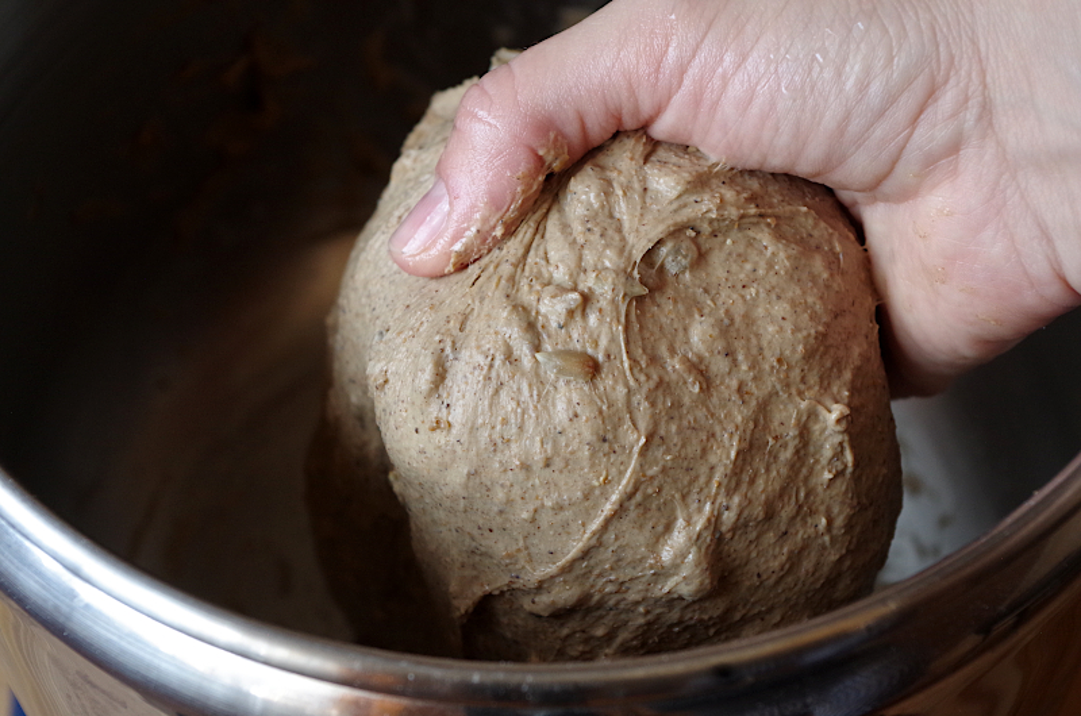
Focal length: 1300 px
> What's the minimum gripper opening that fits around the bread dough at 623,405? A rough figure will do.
13cm.
